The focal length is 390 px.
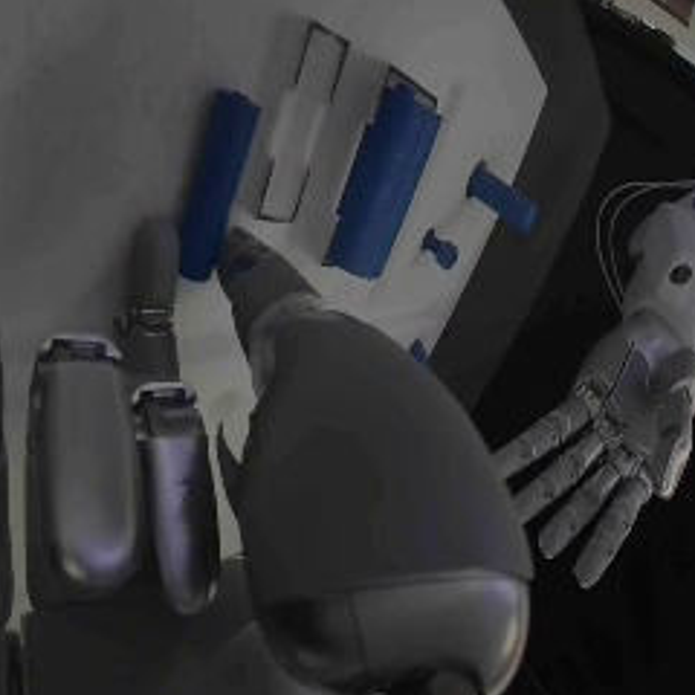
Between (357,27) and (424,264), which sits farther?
(424,264)

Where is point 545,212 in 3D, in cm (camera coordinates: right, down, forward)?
(27.0, -13.6, 49.1)

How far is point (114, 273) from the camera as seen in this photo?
117 mm

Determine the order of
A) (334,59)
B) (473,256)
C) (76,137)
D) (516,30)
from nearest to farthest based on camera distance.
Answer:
(76,137) → (334,59) → (516,30) → (473,256)

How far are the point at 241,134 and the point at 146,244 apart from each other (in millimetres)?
42

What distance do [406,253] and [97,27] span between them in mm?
200

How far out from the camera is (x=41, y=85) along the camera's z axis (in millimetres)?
71

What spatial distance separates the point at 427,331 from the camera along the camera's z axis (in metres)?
0.34

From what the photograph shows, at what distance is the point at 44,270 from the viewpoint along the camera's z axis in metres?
0.10

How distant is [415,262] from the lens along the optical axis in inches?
10.26

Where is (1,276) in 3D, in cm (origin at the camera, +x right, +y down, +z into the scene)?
(-10.2, -1.8, 8.4)

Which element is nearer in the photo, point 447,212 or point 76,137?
point 76,137

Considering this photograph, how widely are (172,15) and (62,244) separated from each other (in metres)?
0.07

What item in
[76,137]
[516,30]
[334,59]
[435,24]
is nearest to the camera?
[76,137]

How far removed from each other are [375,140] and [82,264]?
115mm

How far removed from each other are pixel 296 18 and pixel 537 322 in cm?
67.8

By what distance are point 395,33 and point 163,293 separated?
0.14 m

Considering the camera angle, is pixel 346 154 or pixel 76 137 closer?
pixel 76 137

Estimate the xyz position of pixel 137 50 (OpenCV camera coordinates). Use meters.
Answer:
(-0.056, -0.070, 0.087)

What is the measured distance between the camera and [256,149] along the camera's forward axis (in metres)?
0.13

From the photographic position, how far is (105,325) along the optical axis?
0.12m

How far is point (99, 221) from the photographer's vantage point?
0.341 ft

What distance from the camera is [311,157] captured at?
15.3cm
